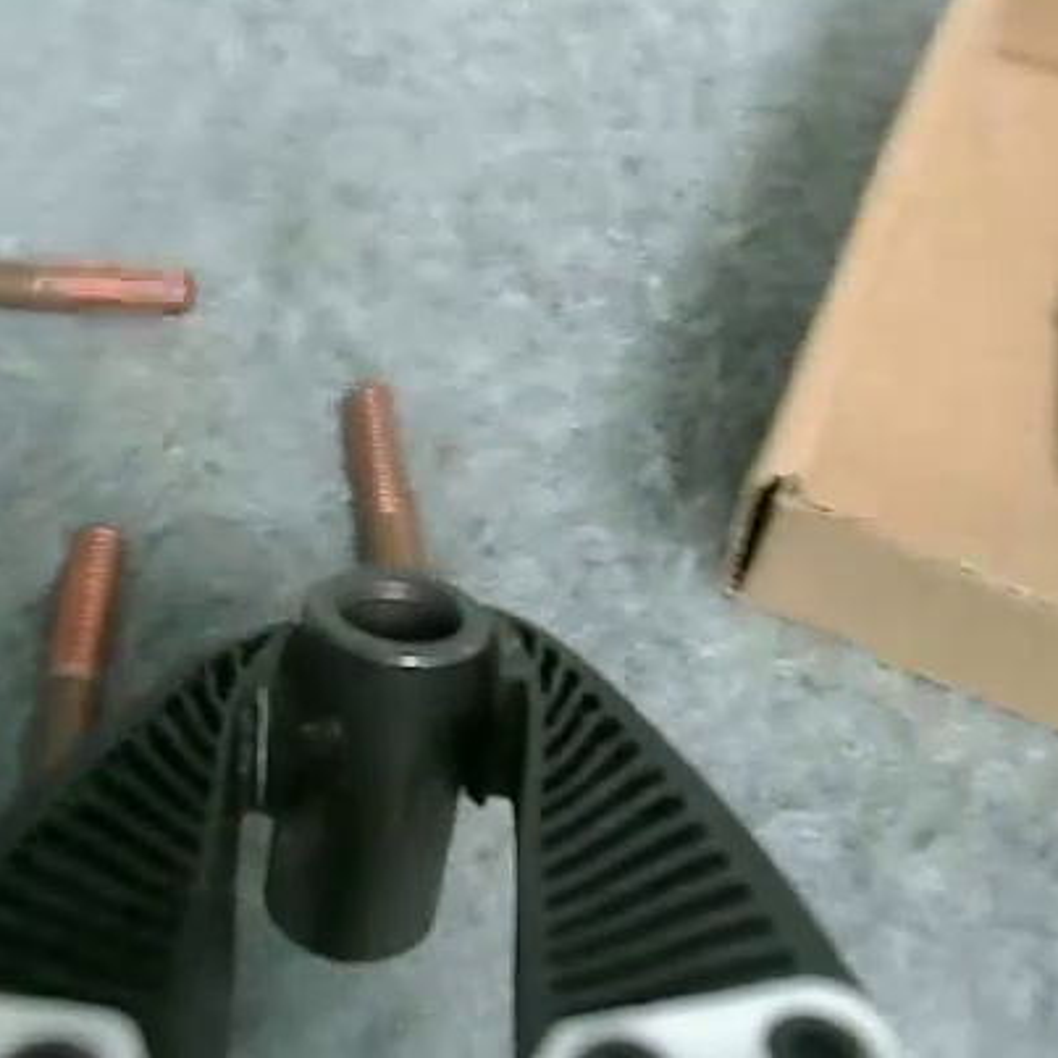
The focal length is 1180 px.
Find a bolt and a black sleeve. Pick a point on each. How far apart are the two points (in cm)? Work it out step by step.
Bolt: pixel (376, 476), depth ≈ 20.9 cm
Black sleeve: pixel (353, 778), depth ≈ 11.5 cm
Offset across the image ≈ 2.6 cm
Depth offset = 20.9 − 11.5 = 9.4 cm
Distance = √(offset across the image² + depth offset²) = √(2.6² + 9.4²) = 9.8 cm
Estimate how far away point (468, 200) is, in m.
0.253
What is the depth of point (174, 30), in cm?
29.0
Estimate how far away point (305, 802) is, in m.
0.118
